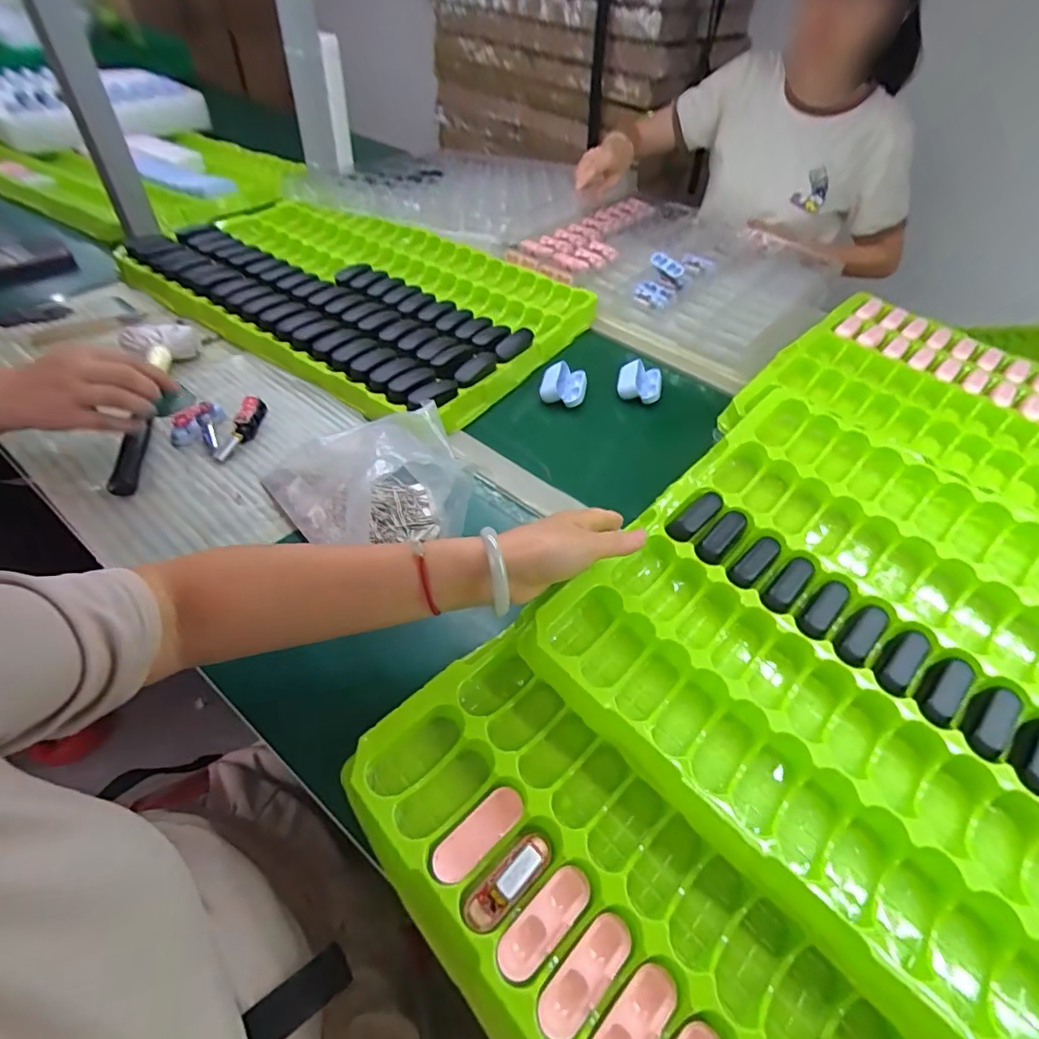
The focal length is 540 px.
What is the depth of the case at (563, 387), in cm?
67.2
